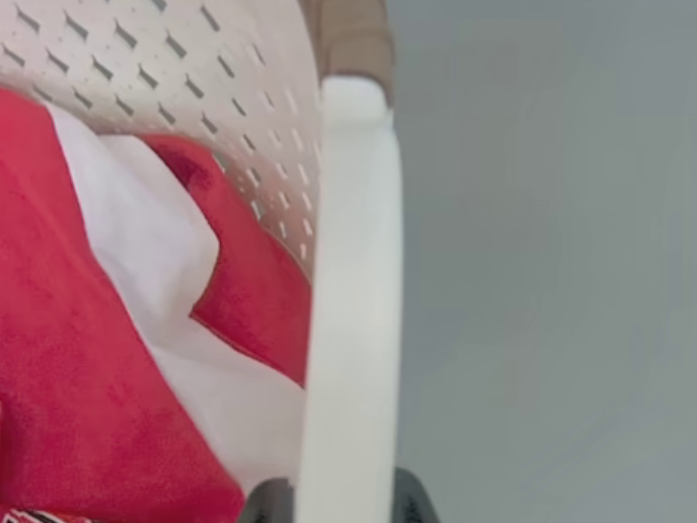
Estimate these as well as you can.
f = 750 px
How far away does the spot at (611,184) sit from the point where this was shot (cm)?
25.7cm
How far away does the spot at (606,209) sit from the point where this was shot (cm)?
25.5cm
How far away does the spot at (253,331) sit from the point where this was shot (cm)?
18.8cm
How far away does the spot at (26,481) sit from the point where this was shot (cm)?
16.9cm
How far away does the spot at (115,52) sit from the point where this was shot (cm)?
16.0cm
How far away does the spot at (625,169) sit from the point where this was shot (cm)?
25.8cm
